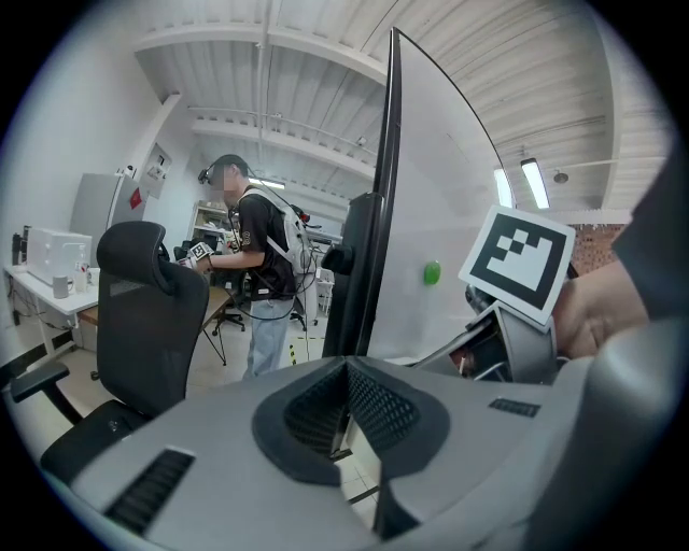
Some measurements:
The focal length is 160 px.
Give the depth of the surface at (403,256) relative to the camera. ~0.177 m
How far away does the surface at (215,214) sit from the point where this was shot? ~3.426 m
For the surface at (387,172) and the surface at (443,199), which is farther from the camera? The surface at (443,199)
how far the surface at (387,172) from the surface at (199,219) ~4.681 m
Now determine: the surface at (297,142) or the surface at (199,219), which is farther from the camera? The surface at (199,219)
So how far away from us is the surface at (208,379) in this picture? ~1.104 m
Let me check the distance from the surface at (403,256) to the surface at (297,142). ~3.064 m
